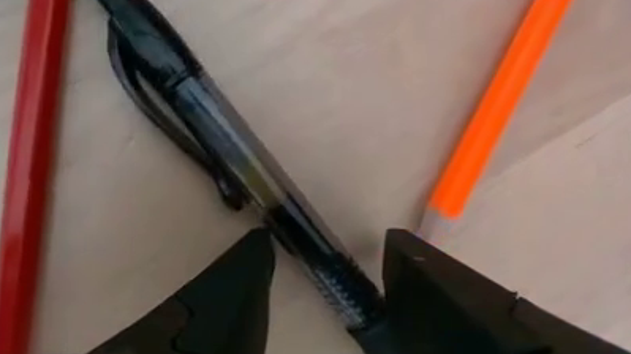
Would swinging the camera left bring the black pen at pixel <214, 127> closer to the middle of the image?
Yes
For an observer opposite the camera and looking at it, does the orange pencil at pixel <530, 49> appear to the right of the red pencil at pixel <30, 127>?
No
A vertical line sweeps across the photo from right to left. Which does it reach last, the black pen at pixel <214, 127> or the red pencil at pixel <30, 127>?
The red pencil
